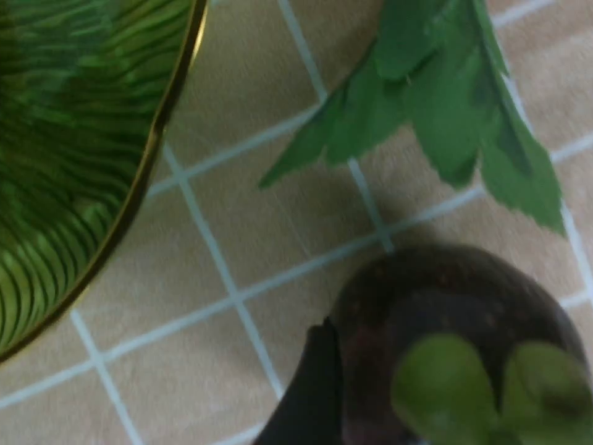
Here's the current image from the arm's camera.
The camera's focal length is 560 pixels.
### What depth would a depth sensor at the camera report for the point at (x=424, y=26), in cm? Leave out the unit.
16.4

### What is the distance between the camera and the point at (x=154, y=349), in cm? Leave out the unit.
18.6

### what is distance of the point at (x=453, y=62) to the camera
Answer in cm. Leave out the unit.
16.5

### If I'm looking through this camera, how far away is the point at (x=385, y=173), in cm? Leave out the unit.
17.4

